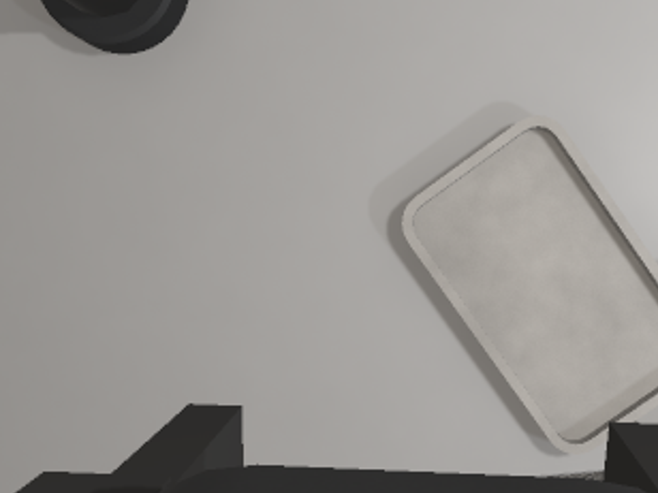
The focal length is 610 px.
Prompt: The surface at (124, 105) and the tray at pixel (556, 284): which is further from the camera? Tell me briefly.
Response: The surface at (124, 105) is more distant.

Prompt: Along the viewing direction, how far away is the surface at (575, 7)? Tell me briefly.
Response: Its depth is about 39.1 cm.

Prompt: What's the camera's distance to the surface at (618, 406)? Tell me briefly.
Response: Roughly 37.3 cm.

Prompt: The surface at (238, 152) — depth? Tell me briefly.
Response: Roughly 43.0 cm.

Prompt: What's the distance to the surface at (477, 263) from the camera position? Tell me briefly.
Response: Close to 39.3 cm.

Prompt: So how far away from us is the surface at (90, 116) in this picture? Tell me briefly.
Response: Approximately 44.8 cm.

Prompt: The tray at pixel (556, 284) from the surface at (295, 340), distance? Tell me briefly.
Response: I'd say 18.0 cm.

